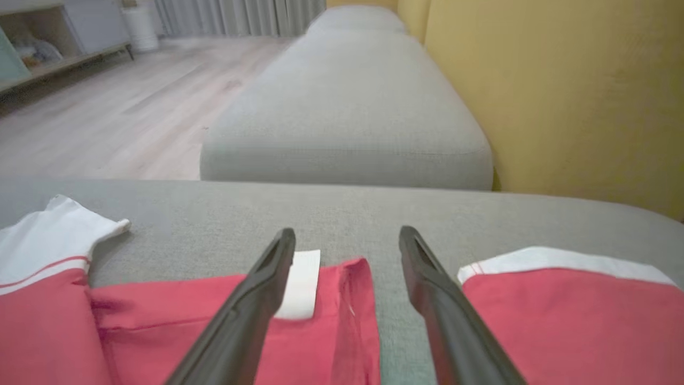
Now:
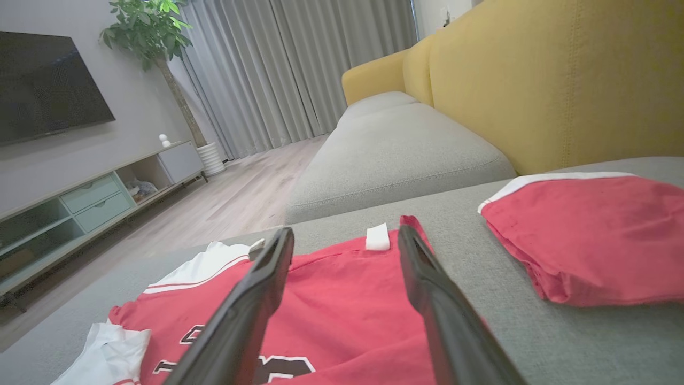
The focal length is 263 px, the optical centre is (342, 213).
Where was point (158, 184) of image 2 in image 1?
[64, 49]
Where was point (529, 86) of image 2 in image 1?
[554, 70]
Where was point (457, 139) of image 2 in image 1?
[443, 106]
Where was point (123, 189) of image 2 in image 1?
[7, 45]
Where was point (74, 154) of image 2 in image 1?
out of view
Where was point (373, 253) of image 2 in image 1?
[283, 325]
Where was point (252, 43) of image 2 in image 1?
out of view
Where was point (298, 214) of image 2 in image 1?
[219, 156]
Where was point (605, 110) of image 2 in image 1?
[628, 137]
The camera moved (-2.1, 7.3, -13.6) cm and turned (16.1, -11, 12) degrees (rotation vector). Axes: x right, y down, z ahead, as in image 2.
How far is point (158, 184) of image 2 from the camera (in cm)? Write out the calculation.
Same point in image 1: (64, 49)
Lens distortion: too large to triangulate
Depth by eye ≈ 251.1 cm
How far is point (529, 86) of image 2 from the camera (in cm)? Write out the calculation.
Same point in image 1: (554, 70)
Lens distortion: too large to triangulate
Depth by eye ≈ 50.5 cm
